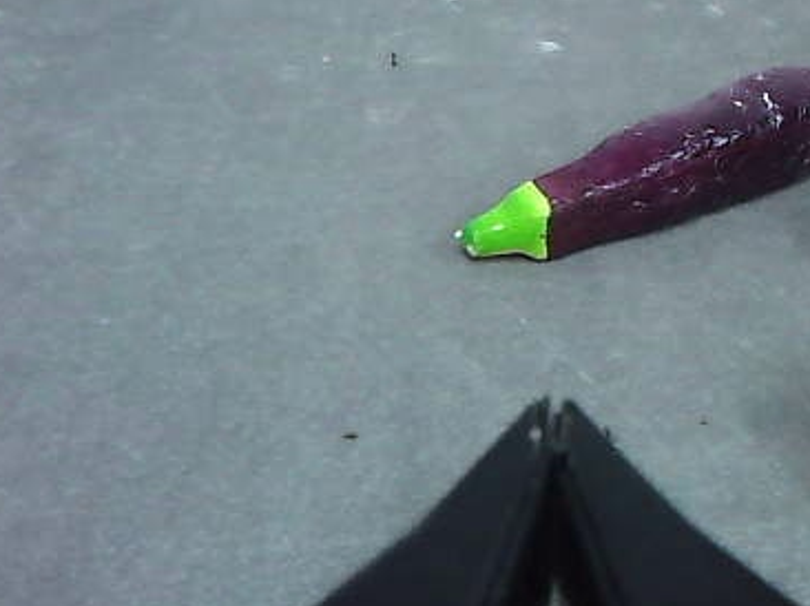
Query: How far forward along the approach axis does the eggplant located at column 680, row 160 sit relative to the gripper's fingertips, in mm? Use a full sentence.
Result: To be level with the eggplant located at column 680, row 160, the gripper must still advance 228 mm.
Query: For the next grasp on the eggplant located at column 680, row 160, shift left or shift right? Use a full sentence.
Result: Compared with the jaws, the eggplant located at column 680, row 160 is off to the right.
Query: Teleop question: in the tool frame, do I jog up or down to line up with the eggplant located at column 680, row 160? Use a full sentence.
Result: For pointing at the eggplant located at column 680, row 160, the required vertical shift in the end effector's frame is down.
